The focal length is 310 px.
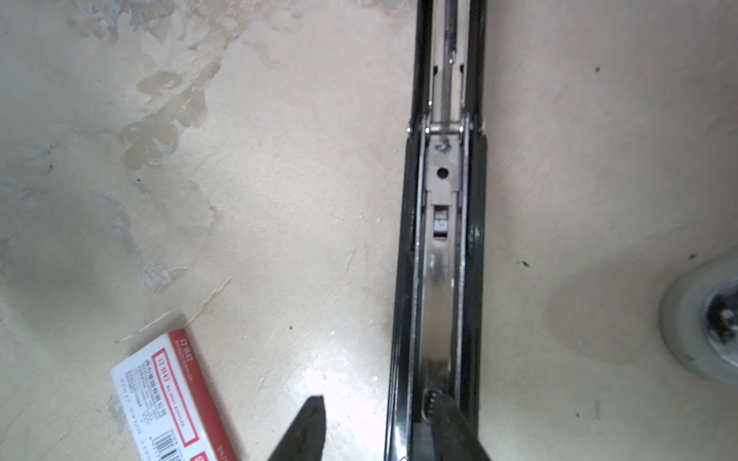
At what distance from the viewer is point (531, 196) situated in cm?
12.1

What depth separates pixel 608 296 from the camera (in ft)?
0.369

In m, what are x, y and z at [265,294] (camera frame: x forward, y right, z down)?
(0.149, -0.049, 0.029)

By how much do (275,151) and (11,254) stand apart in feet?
0.598

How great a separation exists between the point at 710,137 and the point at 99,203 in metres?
0.280

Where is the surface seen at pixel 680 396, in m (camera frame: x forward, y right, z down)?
(0.105, 0.110, 0.055)

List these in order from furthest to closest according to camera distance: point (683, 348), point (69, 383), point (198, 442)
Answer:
point (69, 383), point (198, 442), point (683, 348)

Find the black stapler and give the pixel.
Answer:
(440, 255)

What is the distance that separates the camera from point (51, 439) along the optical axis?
17.8cm

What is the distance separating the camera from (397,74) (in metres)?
0.138

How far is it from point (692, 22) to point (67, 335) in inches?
12.59

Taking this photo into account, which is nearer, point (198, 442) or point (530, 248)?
point (530, 248)

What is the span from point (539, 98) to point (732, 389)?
0.117 metres

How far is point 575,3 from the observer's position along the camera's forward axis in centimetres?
12.2

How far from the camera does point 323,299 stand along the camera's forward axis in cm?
14.1

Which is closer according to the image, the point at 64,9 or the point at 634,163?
the point at 634,163

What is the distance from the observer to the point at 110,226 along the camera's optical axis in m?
0.176

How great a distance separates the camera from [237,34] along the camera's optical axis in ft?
0.530
